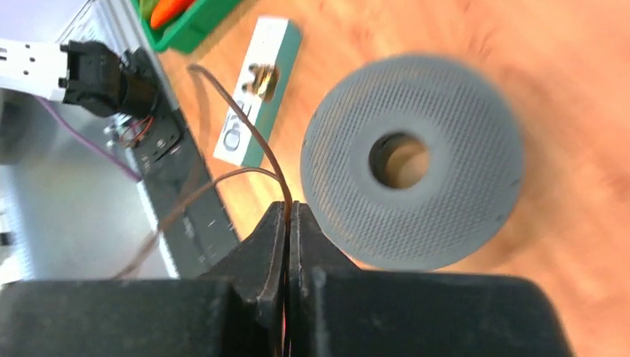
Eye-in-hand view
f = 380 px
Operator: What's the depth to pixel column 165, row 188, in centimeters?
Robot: 56.2 cm
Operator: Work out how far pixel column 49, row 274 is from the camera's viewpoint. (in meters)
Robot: 0.671 m
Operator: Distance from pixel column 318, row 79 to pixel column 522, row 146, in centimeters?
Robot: 24.6 cm
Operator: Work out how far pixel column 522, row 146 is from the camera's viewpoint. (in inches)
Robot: 12.2 in
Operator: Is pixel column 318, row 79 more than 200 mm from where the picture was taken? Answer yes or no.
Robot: yes
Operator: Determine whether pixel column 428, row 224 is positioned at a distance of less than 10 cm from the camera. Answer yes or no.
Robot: no
